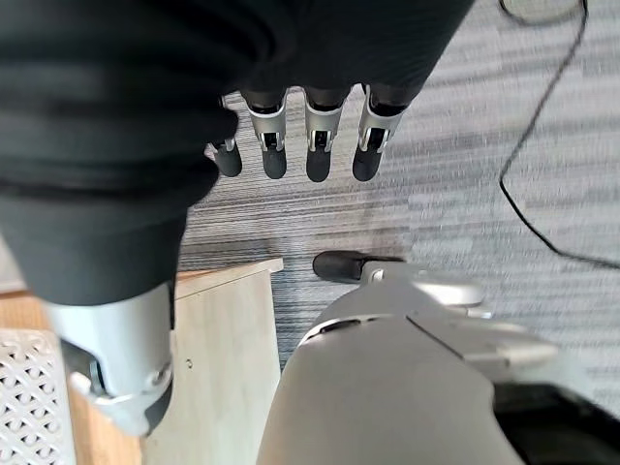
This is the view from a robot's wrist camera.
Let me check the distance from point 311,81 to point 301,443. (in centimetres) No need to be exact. ~11 centimetres.
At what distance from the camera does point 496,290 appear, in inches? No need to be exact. ~22 inches.
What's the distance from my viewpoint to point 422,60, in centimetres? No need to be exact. ~9 centimetres.
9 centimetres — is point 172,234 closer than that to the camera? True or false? True.
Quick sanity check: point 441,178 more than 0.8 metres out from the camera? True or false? False.
